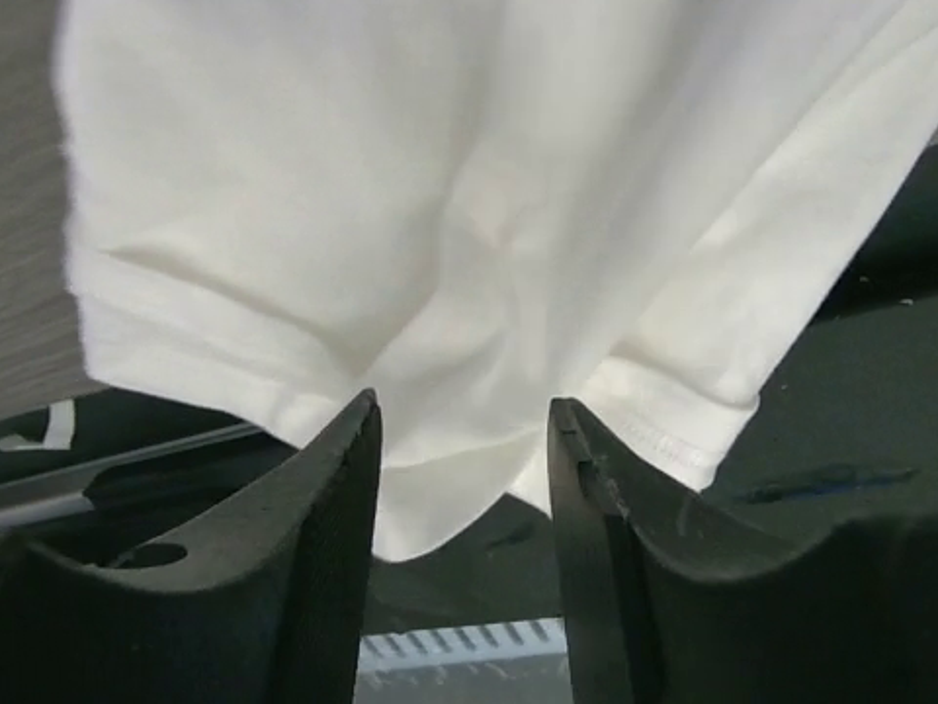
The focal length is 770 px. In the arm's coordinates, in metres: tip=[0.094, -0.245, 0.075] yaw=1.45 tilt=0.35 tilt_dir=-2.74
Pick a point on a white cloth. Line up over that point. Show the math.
White cloth: at (477, 132)
Spot straight below the gripper: (517, 252)
Offset right in the image ≈ -0.011 m
Offset up in the image ≈ 0.032 m
Image right, in the arm's axes = (cos(yaw), sin(yaw)) = (cos(1.45), sin(1.45)) = (0.121, 0.993)
Image up, in the arm's axes = (-sin(yaw), cos(yaw)) = (-0.993, 0.121)
Move = offset right × image right + offset up × image up = -0.011 × (0.121, 0.993) + 0.032 × (-0.993, 0.121) = (-0.033, -0.007) m
Target = tip + move = (0.094, -0.245) + (-0.033, -0.007) = (0.061, -0.252) m
Length of the move = √((-0.033)² + (-0.007)²) = 0.034 m
Lined up to begin with (within 0.02 m)? 0.034 ≥ 0.02, so no
